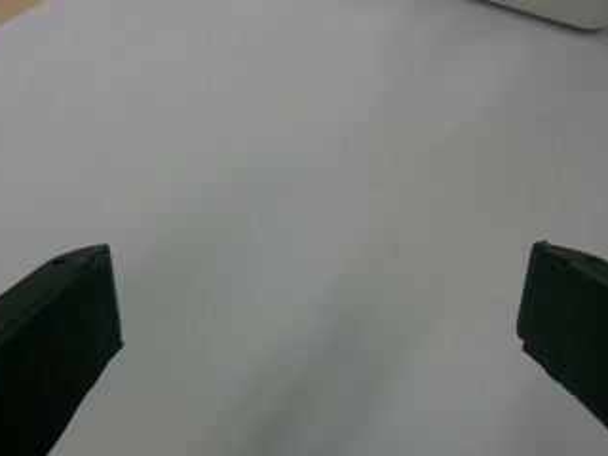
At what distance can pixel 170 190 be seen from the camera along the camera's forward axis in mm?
224

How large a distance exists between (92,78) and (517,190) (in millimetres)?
279

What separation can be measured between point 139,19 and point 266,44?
0.110 m

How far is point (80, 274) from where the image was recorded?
7.5 cm

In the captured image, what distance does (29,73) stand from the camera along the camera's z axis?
0.932 ft

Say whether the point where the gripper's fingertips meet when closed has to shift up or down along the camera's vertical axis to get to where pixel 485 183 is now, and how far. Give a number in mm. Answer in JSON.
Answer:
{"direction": "up", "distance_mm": 31}

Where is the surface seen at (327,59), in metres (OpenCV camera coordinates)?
(0.016, -0.116, 0.284)

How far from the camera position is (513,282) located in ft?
0.629

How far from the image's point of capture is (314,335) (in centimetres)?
18.0

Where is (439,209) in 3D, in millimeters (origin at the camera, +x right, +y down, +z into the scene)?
(69, -9, 214)

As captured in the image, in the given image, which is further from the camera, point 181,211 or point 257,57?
point 257,57

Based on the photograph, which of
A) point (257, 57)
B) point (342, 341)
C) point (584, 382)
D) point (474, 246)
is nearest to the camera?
point (584, 382)

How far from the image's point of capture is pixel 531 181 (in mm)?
223

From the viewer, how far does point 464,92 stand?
10.33 inches

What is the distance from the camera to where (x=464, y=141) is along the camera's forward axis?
0.787 feet

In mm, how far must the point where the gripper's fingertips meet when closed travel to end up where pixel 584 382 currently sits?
63

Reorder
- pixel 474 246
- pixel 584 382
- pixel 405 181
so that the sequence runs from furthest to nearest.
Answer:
pixel 405 181 → pixel 474 246 → pixel 584 382

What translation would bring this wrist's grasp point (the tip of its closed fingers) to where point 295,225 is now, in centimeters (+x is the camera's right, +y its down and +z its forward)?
(-0.9, -0.9, 9.7)

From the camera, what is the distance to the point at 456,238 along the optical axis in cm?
20.5

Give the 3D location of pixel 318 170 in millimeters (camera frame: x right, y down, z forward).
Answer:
(8, -32, 231)

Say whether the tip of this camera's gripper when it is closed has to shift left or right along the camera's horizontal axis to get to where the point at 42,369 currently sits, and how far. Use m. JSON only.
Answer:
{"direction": "left", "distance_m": 0.046}

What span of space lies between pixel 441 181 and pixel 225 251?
0.120 m

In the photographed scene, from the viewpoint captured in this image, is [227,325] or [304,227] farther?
[304,227]

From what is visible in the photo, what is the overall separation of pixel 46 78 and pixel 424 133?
0.850ft

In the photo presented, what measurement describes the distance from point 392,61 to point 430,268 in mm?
157

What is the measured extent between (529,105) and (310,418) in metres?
0.220

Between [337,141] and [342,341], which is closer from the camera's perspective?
[342,341]
